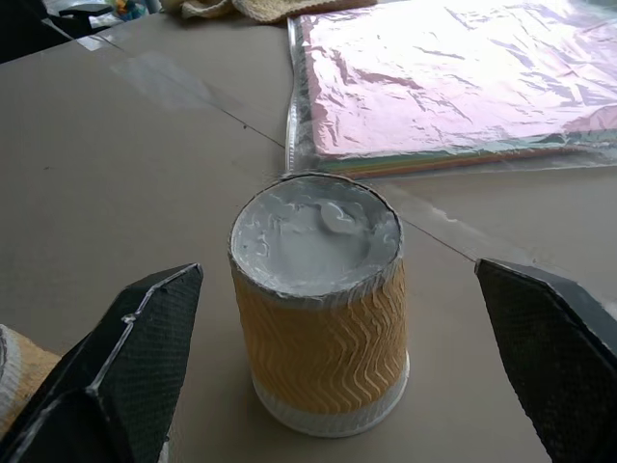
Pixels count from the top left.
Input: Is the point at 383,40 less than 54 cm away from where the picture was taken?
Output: Yes
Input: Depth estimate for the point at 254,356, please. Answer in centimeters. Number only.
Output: 13.9
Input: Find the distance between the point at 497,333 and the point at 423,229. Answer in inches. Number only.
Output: 5.1
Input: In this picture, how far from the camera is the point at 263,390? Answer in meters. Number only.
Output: 0.151
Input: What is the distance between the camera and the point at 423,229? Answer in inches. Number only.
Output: 8.5
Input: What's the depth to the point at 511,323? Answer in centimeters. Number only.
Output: 8.3
